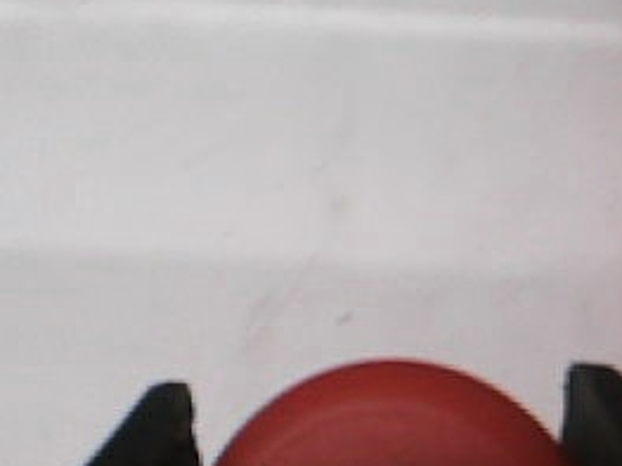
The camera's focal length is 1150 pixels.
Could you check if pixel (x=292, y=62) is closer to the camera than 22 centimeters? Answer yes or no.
no

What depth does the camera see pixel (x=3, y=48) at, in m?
0.378 meters

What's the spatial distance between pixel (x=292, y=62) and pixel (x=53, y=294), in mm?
101 millimeters

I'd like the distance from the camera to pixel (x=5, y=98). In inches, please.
14.7 inches

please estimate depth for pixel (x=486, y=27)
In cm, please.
36.3 centimeters

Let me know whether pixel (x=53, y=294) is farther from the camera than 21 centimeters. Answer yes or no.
yes

